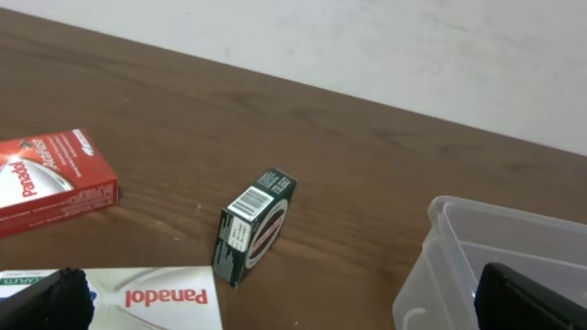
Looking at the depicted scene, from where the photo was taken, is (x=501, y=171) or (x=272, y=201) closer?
(x=272, y=201)

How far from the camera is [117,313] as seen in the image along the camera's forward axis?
0.224 meters

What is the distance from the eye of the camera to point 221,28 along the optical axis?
0.565 meters

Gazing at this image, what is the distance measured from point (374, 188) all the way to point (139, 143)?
246 millimetres

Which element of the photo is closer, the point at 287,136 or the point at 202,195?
the point at 202,195

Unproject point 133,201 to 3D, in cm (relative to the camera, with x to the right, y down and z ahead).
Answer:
(-13.1, 3.0, 33.0)

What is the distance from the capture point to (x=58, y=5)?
54.6 centimetres

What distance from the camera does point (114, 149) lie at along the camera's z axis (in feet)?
1.230

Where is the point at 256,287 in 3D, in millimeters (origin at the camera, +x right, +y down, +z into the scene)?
(-27, 88, 297)

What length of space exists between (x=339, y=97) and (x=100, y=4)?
1.199 feet

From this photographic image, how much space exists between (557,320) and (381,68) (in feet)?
1.826

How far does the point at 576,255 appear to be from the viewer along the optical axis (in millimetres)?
291

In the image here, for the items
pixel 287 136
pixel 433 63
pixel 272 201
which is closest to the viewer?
pixel 272 201

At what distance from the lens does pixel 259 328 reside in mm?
272

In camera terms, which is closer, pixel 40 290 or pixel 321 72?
pixel 40 290

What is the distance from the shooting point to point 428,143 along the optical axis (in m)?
0.564

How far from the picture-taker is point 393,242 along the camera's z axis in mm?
379

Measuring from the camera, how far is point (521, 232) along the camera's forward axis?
27.7 centimetres

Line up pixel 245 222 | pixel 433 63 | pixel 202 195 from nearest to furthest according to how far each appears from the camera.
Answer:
1. pixel 245 222
2. pixel 202 195
3. pixel 433 63

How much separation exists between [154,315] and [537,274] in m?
0.259

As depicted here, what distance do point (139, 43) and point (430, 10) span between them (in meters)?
0.413

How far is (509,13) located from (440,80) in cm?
12.3

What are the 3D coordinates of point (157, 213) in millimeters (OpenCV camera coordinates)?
(-110, 39, 327)
